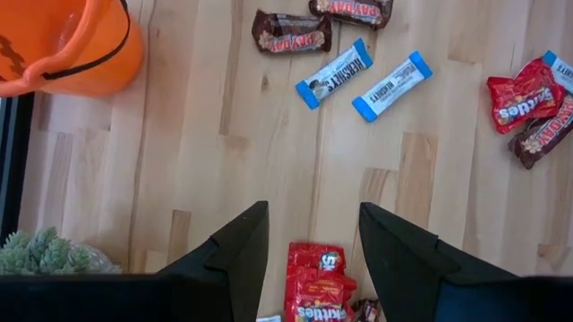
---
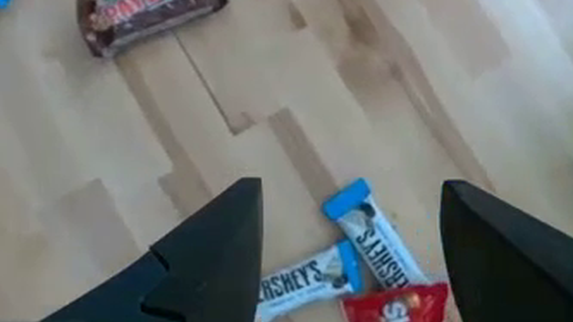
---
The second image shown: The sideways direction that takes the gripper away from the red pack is left.
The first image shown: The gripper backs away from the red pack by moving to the left.
